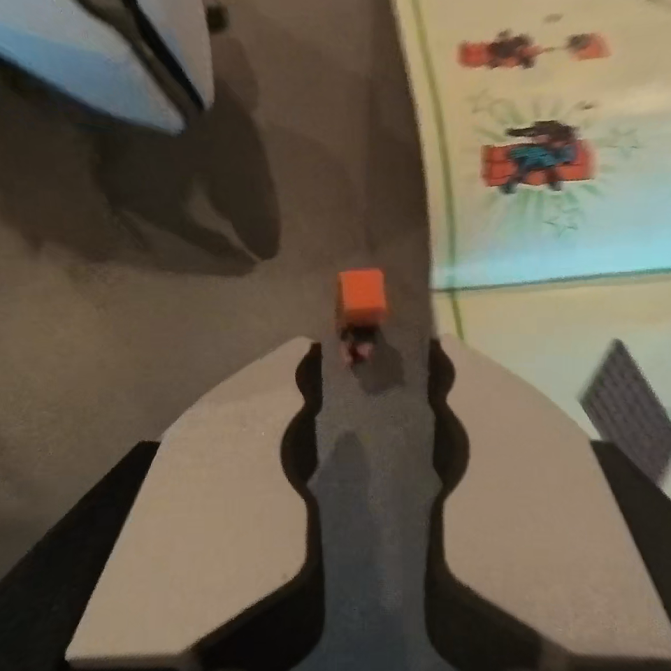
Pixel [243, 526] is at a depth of 7.8 cm.
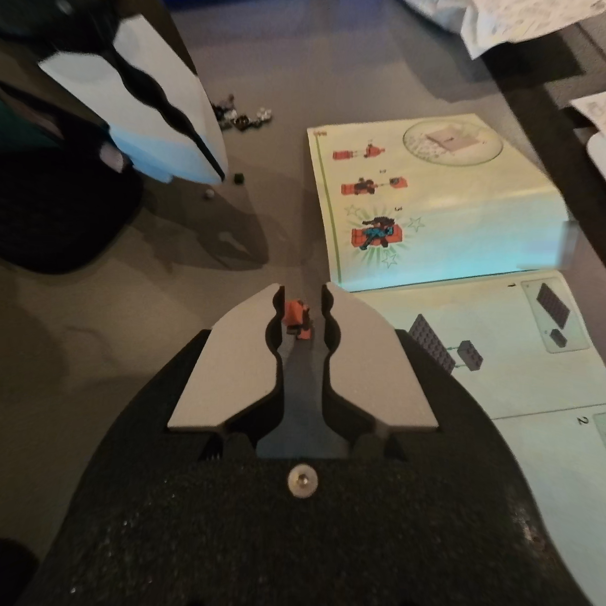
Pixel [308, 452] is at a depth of 16.5 cm.
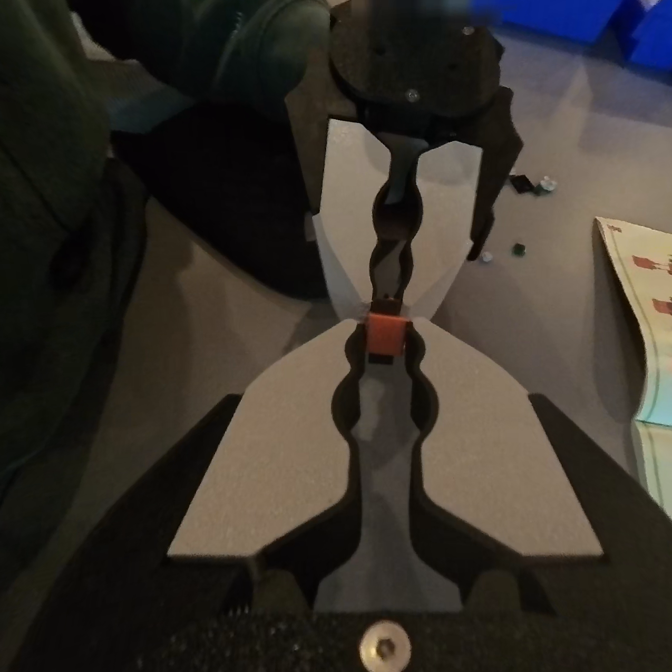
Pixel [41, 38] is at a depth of 20.5 cm.
